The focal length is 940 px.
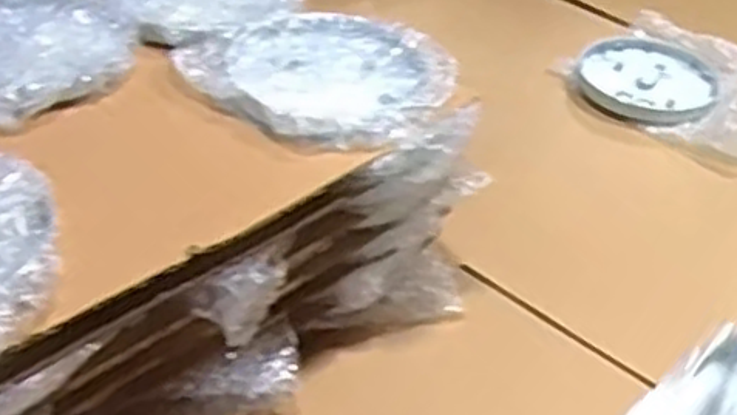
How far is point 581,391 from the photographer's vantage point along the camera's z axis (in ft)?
2.17

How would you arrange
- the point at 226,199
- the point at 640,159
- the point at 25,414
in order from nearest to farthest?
the point at 25,414 → the point at 226,199 → the point at 640,159

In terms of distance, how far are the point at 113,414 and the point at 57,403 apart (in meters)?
0.06

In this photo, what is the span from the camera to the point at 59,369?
1.482 feet

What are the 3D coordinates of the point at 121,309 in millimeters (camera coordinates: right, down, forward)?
(-121, 50, 464)

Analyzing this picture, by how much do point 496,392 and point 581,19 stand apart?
0.53 m

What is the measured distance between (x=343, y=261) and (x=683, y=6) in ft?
2.21

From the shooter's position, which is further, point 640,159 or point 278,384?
point 640,159

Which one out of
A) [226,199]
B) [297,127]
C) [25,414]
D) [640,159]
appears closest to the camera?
[25,414]

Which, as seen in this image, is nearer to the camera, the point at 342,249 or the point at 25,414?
the point at 25,414

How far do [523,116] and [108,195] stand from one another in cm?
40.6

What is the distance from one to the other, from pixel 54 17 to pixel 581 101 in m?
0.48

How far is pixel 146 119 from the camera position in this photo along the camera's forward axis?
59.6 centimetres

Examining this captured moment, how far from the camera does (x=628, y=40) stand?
37.27 inches

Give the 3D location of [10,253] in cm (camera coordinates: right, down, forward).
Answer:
(-17.0, 2.2, 44.8)

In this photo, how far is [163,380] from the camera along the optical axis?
1.753 feet

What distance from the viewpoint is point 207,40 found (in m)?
0.63

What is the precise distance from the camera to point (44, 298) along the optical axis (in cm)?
43.4

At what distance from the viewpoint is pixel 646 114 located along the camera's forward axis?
0.87m

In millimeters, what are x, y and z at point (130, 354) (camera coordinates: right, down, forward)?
(-123, 75, 489)

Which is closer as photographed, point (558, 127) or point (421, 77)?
point (421, 77)

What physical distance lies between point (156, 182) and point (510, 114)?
37.2cm

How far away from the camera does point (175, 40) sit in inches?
24.84
